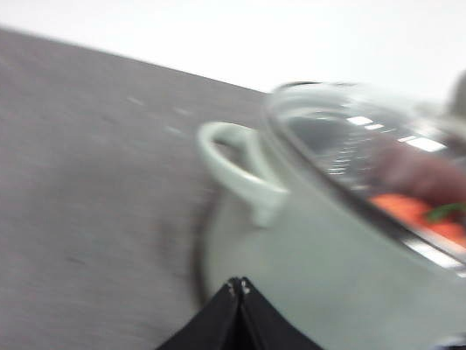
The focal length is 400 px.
If the pumpkin at pixel (415, 214) slid straight toward the gripper, which way would it move across this image, left or right? Format: JSON
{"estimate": "left"}
Suppose the frame gets spun around a half turn. Would the steamer at pixel (319, 262) then be to the left or right of the pumpkin at pixel (415, 214)? Format: JSON
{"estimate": "right"}
If a sensor reports each object's distance from the lens in meters, which reading would be higher, the pumpkin at pixel (415, 214) or the steamer at pixel (319, 262)? Format: JSON
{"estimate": "the pumpkin"}
With one ping from a sonar on the camera, would it pick up the echo off the steamer at pixel (319, 262) before the one off the pumpkin at pixel (415, 214)? Format: JSON
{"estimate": "yes"}
